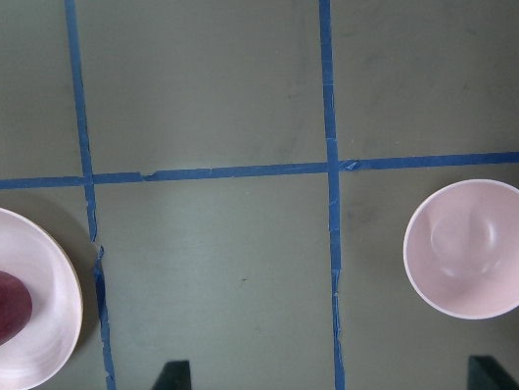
Question: How far off are the gripper fingertips from the bowl at [476, 249]? A rough figure will do.
Answer: 0.31 m

